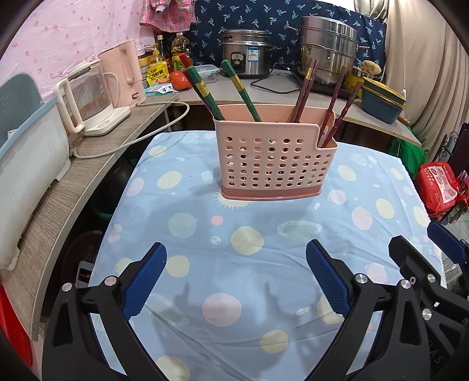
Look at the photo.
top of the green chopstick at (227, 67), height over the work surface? Roughly 21.5 cm.
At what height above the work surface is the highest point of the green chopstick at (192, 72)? Roughly 21.4 cm.
